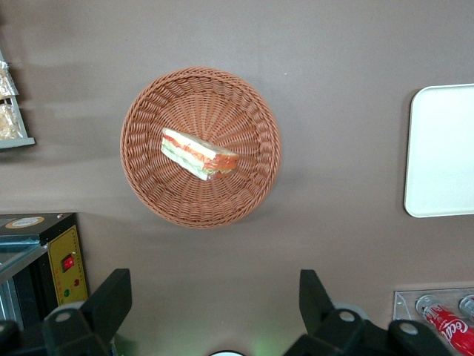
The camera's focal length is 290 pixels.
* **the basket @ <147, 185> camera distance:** 0.56 meters
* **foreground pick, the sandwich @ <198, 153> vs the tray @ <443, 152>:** The sandwich
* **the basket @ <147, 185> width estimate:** 0.29 meters
